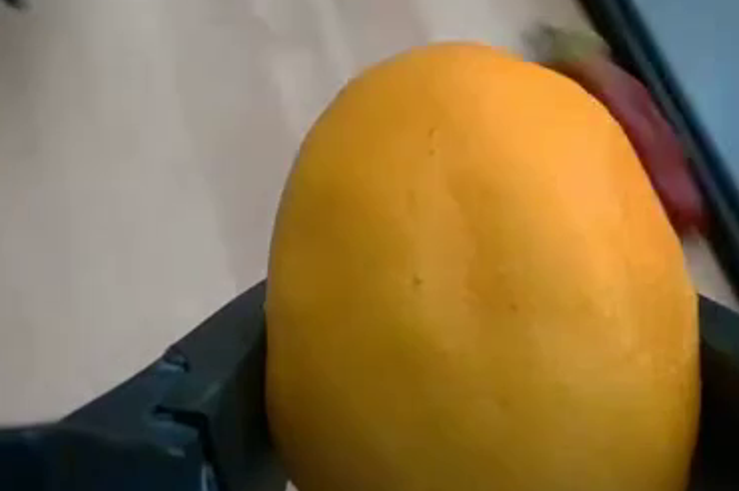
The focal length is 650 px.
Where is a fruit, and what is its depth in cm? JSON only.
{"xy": [482, 300], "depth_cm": 6.9}
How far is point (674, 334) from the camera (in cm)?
7.2
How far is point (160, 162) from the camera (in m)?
0.315
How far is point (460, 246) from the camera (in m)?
0.071
